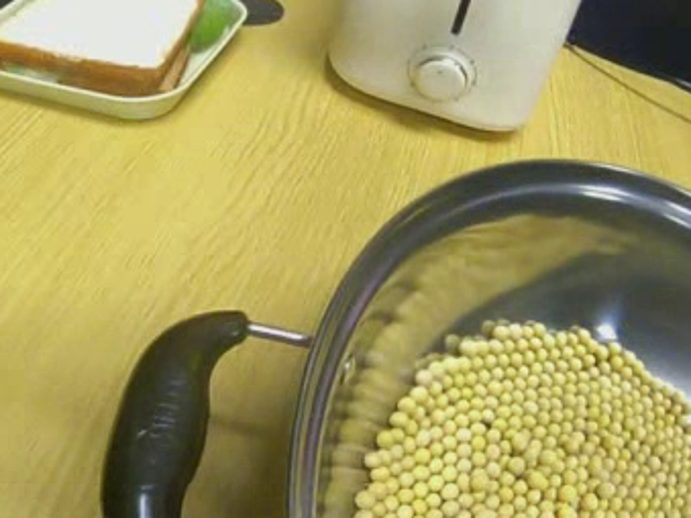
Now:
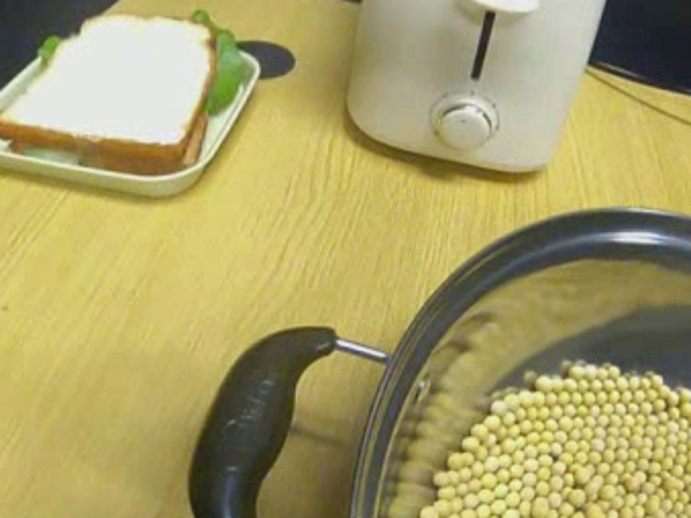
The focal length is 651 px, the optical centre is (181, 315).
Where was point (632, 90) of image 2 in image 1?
[616, 73]
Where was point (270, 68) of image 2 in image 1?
[257, 15]
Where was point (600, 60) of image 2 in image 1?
[584, 37]
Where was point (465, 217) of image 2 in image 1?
[435, 165]
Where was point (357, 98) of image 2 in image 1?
[339, 48]
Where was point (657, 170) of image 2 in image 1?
[633, 147]
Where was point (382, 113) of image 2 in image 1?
[361, 60]
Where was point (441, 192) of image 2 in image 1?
[413, 141]
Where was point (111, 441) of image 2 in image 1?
[58, 338]
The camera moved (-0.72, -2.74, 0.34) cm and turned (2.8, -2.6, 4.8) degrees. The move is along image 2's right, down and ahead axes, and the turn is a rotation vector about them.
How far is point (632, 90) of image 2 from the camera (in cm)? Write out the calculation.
Same point in image 1: (616, 73)
Lens distortion: too large to triangulate
Estimated depth ≈ 40.1 cm
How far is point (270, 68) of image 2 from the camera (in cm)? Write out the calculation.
Same point in image 1: (257, 15)
Lens distortion: too large to triangulate
Estimated depth ≈ 39.8 cm
